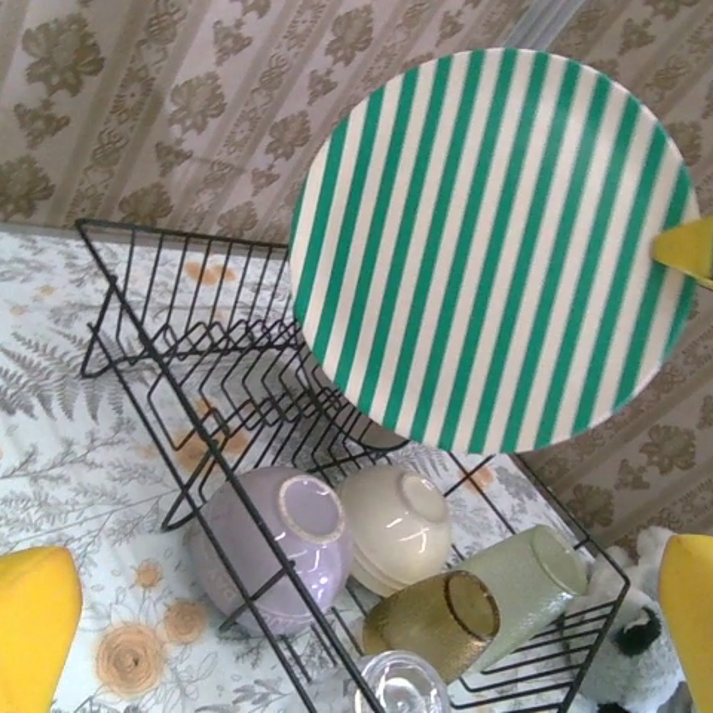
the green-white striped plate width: 21.9 cm
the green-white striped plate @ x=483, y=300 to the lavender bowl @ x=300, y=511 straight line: 17.9 cm
